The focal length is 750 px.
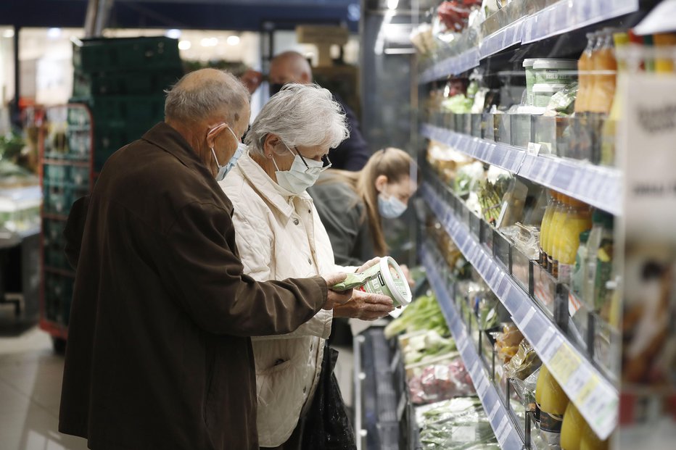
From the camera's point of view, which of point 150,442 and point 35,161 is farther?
point 35,161

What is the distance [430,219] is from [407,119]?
1144mm

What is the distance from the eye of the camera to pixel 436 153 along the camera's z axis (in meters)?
4.42

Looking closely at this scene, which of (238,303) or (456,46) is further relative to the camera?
(456,46)

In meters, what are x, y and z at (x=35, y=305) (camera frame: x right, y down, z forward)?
(-2.70, 0.72, 6.73)

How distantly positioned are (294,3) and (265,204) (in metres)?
10.1

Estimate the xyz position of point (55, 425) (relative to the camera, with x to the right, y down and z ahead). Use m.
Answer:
(-1.61, 1.14, 4.31)

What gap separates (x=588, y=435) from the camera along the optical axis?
167 cm

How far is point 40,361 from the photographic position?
18.2ft

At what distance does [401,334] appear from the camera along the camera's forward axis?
4.55 m

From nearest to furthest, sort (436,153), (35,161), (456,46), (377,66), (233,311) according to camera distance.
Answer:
(233,311) < (456,46) < (436,153) < (377,66) < (35,161)

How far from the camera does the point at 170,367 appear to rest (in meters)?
1.88

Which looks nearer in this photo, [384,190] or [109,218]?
[109,218]

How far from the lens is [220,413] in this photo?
1.94m

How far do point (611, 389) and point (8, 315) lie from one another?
6.61 m

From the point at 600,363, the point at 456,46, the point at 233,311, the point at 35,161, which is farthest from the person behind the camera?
the point at 35,161

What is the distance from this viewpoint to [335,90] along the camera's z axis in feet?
22.2

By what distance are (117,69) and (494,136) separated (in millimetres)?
3489

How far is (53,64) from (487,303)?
10257 millimetres

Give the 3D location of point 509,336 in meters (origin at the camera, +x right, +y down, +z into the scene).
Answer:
(0.57, 0.37, 2.53)

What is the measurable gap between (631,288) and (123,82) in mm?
4799

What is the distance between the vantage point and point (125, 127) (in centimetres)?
529

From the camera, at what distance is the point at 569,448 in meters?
1.75
